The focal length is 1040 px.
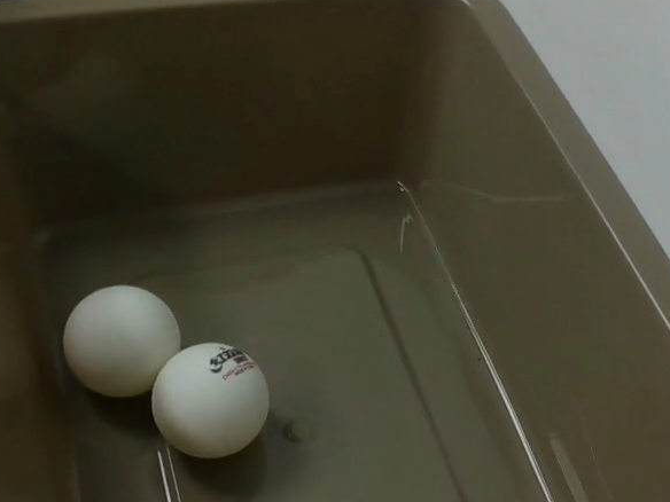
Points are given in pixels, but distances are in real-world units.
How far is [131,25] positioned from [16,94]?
47mm

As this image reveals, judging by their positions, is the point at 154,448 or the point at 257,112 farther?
the point at 257,112

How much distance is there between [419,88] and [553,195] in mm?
96

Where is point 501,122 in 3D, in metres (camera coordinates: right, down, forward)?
(0.061, -0.047, 0.383)

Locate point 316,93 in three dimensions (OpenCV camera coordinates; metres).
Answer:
(-0.007, -0.062, 0.418)

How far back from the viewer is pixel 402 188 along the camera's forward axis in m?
0.460

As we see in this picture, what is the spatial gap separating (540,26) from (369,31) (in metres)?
0.065

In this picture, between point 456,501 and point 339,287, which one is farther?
point 339,287

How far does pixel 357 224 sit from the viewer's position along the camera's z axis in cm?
44.5

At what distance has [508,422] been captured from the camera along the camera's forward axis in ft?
1.253

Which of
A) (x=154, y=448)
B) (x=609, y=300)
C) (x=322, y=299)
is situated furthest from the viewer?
(x=322, y=299)

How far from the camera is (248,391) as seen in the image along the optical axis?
344 mm

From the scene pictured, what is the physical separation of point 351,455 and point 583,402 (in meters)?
0.084

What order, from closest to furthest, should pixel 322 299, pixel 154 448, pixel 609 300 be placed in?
pixel 609 300
pixel 154 448
pixel 322 299

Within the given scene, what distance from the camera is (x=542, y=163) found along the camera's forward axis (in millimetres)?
358

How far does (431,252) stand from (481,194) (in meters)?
0.043

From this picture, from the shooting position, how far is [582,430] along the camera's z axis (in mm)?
349

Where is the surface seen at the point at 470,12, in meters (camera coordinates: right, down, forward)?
(0.051, -0.089, 0.396)

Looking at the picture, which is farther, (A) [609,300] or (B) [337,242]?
(B) [337,242]

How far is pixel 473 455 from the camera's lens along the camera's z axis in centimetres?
37.1

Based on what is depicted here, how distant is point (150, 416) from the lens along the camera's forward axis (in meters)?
0.374

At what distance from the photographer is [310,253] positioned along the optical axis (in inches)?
16.98

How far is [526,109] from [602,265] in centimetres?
6.8
